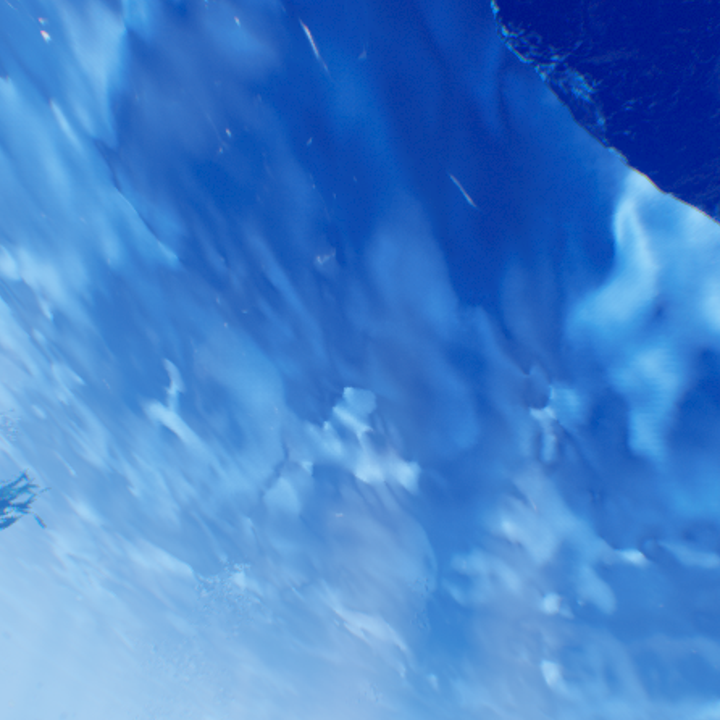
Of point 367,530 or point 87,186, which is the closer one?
point 87,186

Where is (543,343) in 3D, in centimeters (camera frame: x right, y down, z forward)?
(327, -26, 934)

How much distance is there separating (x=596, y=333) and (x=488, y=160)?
11.0 feet

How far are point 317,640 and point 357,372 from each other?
1421 cm

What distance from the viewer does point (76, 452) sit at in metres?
19.5

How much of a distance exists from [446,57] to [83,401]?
49.7 ft

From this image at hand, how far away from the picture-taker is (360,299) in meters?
10.4

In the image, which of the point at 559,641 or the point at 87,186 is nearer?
the point at 87,186

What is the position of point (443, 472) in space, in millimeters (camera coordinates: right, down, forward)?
(1964, 2706, 12085)

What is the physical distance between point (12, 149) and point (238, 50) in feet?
22.2

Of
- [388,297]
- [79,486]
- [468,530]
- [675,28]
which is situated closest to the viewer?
[675,28]

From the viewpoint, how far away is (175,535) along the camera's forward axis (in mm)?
20014

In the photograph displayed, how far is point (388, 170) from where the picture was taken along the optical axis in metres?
8.85

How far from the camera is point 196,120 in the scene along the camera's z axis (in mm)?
9804

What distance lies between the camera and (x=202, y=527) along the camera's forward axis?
61.2ft

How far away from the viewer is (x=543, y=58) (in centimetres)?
605

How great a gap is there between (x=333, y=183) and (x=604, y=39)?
4.71m

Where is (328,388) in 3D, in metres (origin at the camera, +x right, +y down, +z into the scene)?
(-0.75, 0.72, 12.12)

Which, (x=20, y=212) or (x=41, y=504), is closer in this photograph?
(x=20, y=212)

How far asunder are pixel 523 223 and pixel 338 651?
1840 centimetres

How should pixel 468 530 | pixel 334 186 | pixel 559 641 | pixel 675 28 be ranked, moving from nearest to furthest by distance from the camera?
pixel 675 28
pixel 334 186
pixel 468 530
pixel 559 641

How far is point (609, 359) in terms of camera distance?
9.00 meters

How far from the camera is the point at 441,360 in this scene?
410 inches
